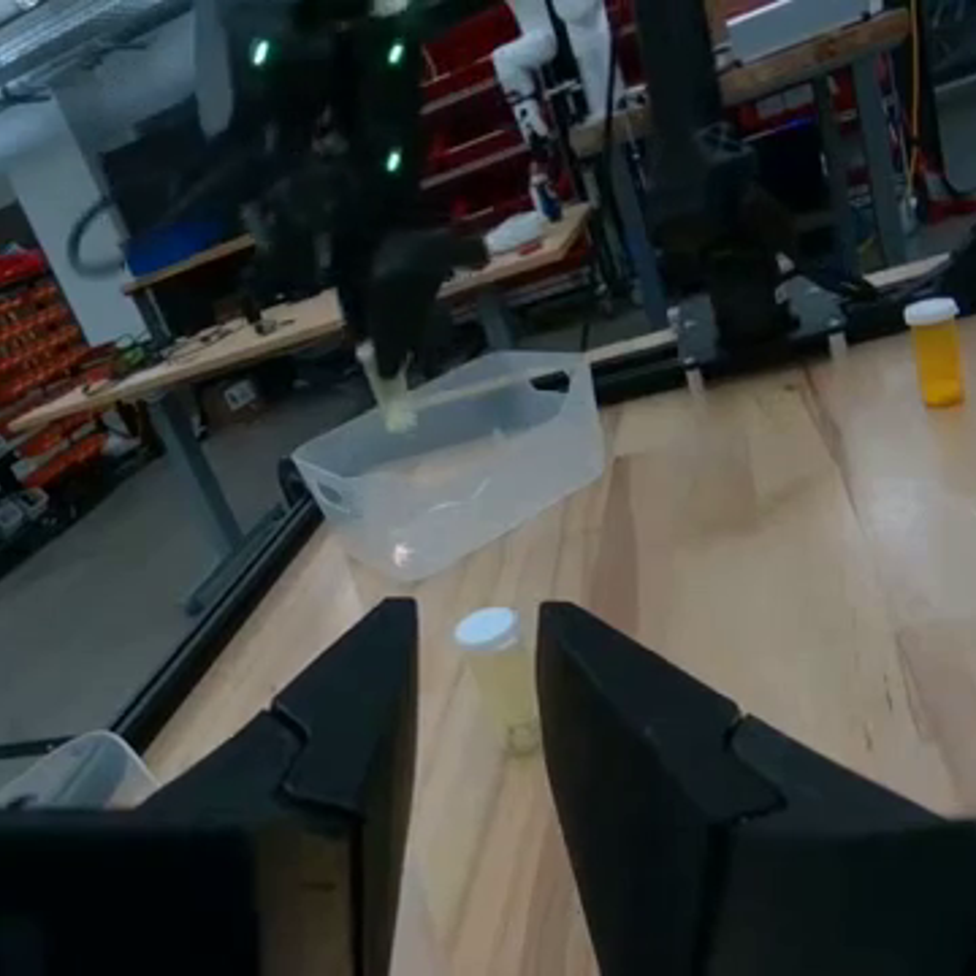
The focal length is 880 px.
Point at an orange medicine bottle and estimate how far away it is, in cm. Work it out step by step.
Position in the image: (933, 313)
Opposite edges: (928, 299), (952, 405)
Size in pixels = √((952 − 928)² + (405 − 299)²) = 109 px
Real size ≈ 6.5 cm
Distance from the camera = focal length × real size ÷ size in pixels = 880 × 6.5 ÷ 109 = 52.5 cm
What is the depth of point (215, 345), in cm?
268.7
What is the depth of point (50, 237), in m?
5.38
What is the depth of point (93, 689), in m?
2.64
